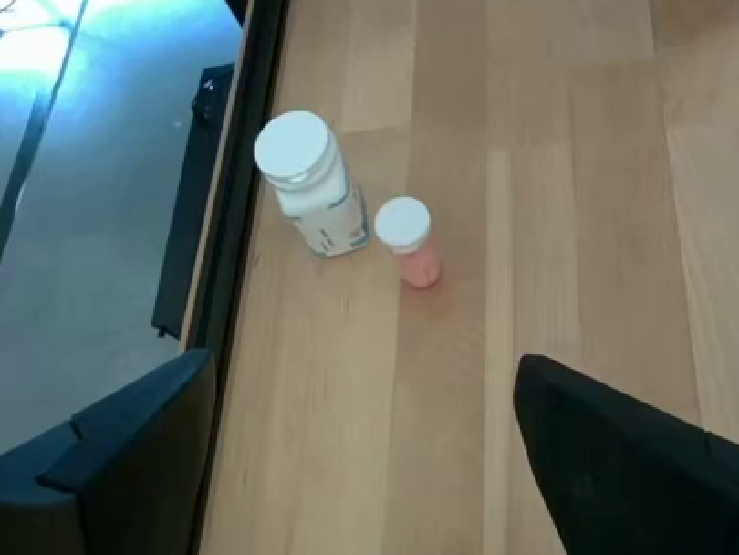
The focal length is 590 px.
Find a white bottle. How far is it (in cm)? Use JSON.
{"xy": [298, 152], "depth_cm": 29.0}
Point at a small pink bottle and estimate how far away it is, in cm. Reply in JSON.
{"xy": [404, 216], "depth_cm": 28.1}
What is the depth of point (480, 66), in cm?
37.5
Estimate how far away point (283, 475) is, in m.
0.315
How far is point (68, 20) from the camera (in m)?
2.008
